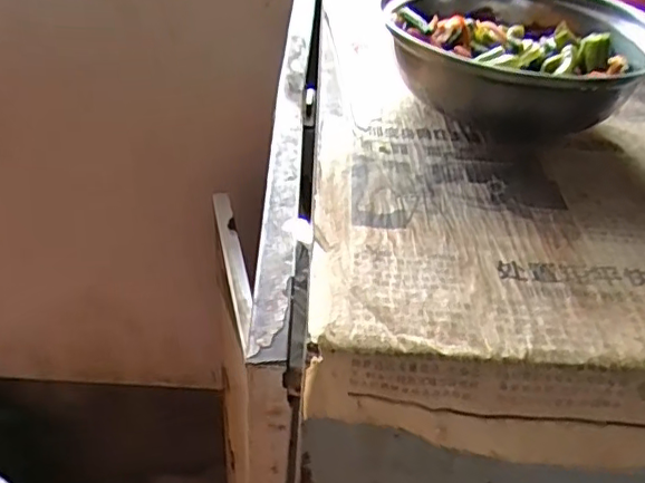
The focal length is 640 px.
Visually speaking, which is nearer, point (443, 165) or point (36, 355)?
point (443, 165)

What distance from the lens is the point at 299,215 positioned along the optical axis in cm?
32.8

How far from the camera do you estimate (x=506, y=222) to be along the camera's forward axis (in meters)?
0.28

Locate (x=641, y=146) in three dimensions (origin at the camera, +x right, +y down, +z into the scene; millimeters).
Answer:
(167, -50, 337)

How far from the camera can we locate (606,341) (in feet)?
0.75

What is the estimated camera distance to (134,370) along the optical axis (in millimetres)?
986

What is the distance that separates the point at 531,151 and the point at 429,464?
16.0 centimetres

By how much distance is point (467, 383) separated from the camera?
0.726 ft

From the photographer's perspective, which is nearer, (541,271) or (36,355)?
(541,271)

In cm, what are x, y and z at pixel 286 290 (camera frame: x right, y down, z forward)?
(-1.6, 2.2, 29.2)

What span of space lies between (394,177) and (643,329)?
0.396 feet

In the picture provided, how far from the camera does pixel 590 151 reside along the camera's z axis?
0.33 meters

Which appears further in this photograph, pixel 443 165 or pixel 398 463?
pixel 443 165

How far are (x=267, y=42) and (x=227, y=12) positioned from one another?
0.10 meters

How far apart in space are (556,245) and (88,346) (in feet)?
2.77

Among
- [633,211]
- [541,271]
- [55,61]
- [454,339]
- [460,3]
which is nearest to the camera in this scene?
[454,339]

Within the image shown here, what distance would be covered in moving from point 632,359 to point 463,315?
5.9 centimetres

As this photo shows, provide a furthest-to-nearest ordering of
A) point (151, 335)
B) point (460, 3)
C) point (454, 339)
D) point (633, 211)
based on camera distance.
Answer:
point (151, 335)
point (460, 3)
point (633, 211)
point (454, 339)

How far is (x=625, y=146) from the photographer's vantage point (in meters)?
0.34

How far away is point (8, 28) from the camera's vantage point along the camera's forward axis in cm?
59.2

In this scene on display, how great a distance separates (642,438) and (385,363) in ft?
0.32

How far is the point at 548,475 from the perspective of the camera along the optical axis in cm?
26.0

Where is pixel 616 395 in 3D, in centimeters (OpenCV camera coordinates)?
(10.1, 5.3, 22.3)
